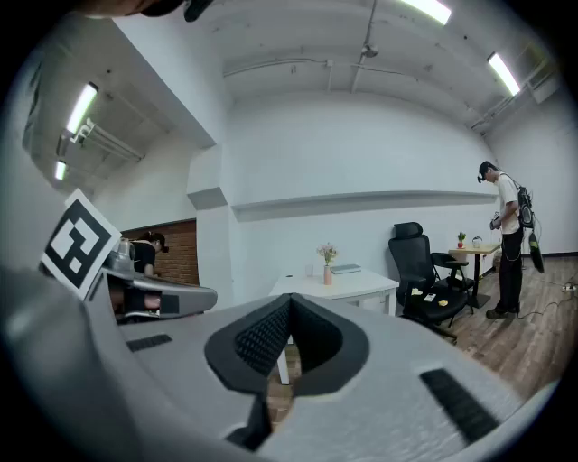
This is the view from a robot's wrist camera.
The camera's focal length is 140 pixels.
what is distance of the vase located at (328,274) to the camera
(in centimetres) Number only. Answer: 88.5
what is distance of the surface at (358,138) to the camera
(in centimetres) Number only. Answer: 128.1
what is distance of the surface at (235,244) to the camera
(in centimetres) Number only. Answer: 129.9
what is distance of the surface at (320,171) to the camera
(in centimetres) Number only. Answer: 125.9
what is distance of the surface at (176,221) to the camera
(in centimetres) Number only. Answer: 141.0
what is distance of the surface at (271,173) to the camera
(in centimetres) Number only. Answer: 129.7
